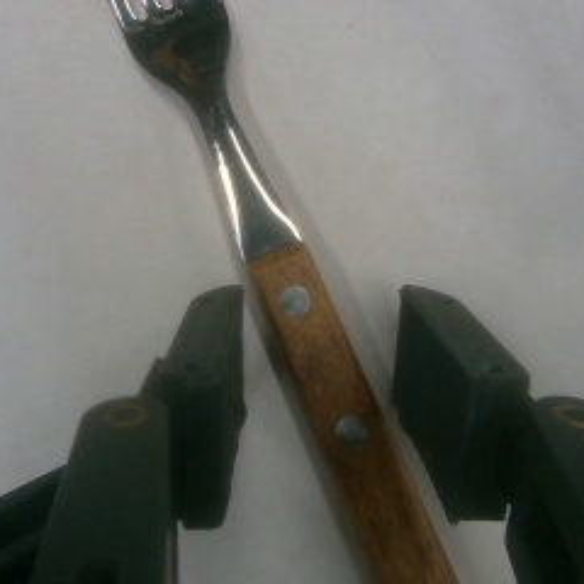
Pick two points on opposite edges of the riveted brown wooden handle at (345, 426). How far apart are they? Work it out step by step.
True span ≈ 1.3 cm
Endpoints: (316, 439), (379, 411)
Apparent span = √((379 - 316)² + (439 - 411)²) = 69 px
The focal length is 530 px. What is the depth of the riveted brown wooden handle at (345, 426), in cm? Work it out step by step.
Distance from the camera = focal length · true span / apparent span = 530 · 1.3 / 69 = 10.0 cm
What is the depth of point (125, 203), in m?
0.12
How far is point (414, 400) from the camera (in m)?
0.09
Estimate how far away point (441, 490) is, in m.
0.08
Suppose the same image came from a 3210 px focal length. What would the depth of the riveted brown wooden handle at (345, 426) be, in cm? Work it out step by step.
Distance from the camera = focal length · true span / apparent span = 3210 · 1.3 / 69 = 60.5 cm
